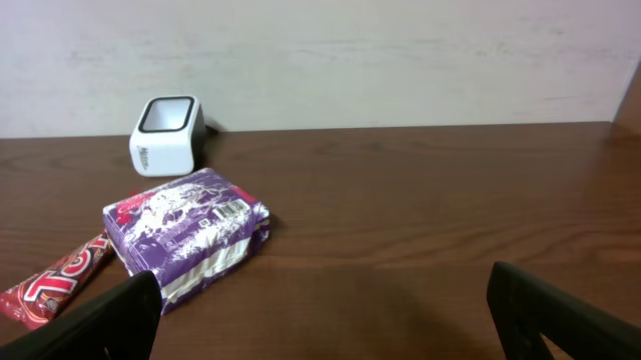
As viewed by the camera, the gripper fingers sit, relative to the purple-and-white packet at 187,228, on the right.
The purple-and-white packet at 187,228 is placed, relative to the red-orange packet at 34,300, to the right in this shot.
The correct sideways move for the gripper to line up with the barcode at 234,206 is to the left.
Sliding the red-orange packet at 34,300 over to the barcode at 234,206 would move it in the image in this vertical direction: up.
